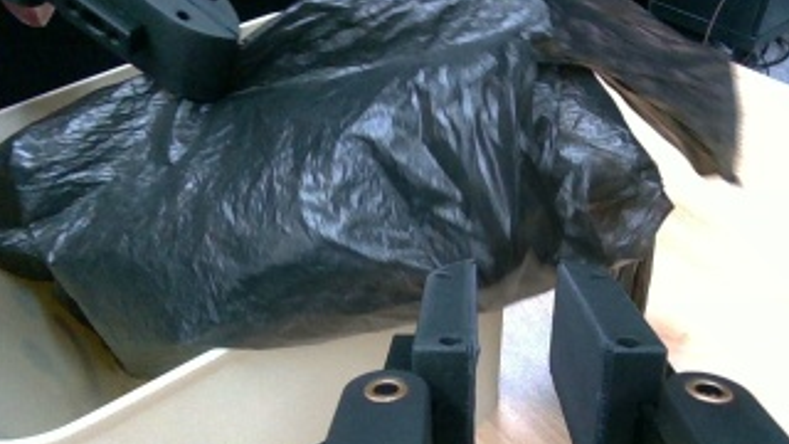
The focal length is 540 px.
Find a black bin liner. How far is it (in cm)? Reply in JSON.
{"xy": [235, 223], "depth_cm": 14.2}
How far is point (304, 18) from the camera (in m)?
0.154
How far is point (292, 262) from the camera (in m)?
0.136
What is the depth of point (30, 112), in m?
0.207
